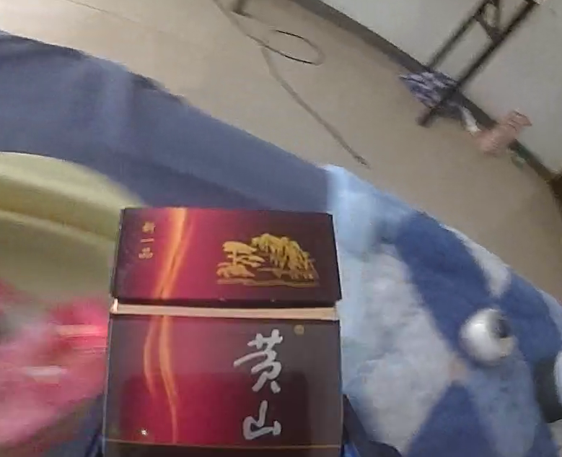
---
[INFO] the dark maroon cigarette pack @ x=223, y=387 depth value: 4 in
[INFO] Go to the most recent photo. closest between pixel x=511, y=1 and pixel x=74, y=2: pixel x=74, y=2
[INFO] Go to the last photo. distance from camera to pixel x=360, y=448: 4 in
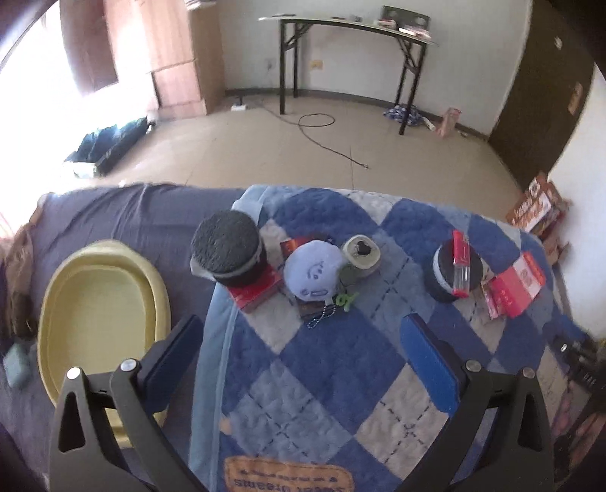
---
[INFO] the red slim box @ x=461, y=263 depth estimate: 8 in
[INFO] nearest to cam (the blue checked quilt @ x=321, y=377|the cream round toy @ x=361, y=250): the blue checked quilt
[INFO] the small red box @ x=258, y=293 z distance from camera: 9 in
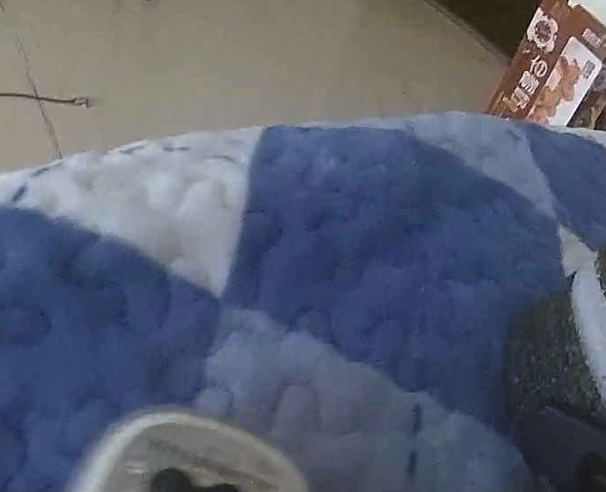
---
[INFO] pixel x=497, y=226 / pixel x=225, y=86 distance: 40 in
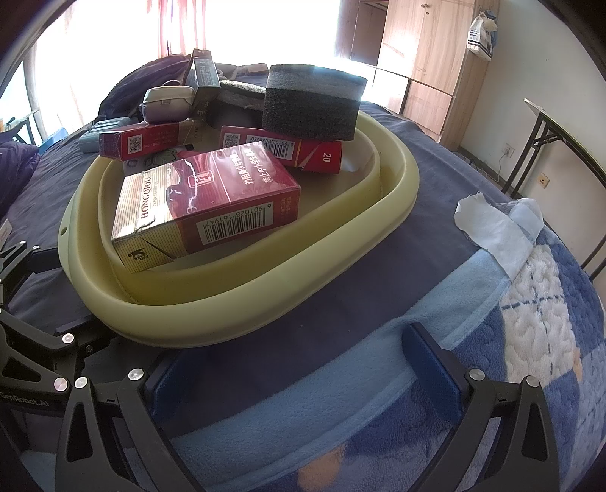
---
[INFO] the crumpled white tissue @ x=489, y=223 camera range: 7 in
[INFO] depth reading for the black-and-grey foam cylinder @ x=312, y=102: 6 in
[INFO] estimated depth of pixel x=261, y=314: 3 in
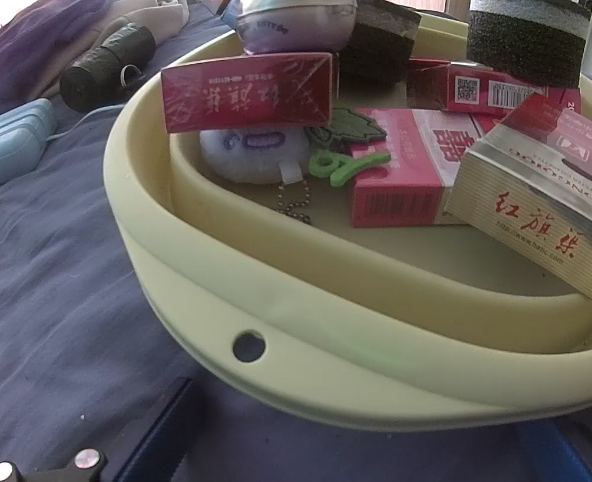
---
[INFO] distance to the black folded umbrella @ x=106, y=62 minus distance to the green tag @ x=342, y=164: 4 in
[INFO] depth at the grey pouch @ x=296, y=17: 5 in
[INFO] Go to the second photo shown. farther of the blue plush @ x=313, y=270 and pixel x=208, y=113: pixel x=208, y=113
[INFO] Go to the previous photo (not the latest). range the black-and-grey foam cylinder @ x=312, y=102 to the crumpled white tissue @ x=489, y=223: 8 in
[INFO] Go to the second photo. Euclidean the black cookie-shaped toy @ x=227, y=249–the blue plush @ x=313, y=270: 3 in
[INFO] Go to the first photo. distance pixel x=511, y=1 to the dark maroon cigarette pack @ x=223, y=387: 83 in
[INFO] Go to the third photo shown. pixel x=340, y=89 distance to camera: 49 in
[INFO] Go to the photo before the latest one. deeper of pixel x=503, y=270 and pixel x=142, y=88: pixel x=142, y=88
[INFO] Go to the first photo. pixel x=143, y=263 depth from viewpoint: 4 in
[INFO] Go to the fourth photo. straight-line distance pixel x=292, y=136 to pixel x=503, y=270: 8 in
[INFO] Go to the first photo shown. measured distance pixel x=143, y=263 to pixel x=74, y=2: 54 in
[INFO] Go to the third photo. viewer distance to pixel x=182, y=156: 6 in
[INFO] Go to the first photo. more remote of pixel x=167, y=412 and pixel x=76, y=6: pixel x=76, y=6
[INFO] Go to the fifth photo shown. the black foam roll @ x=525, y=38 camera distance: 5 in
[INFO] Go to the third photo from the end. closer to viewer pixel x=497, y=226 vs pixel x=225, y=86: pixel x=497, y=226
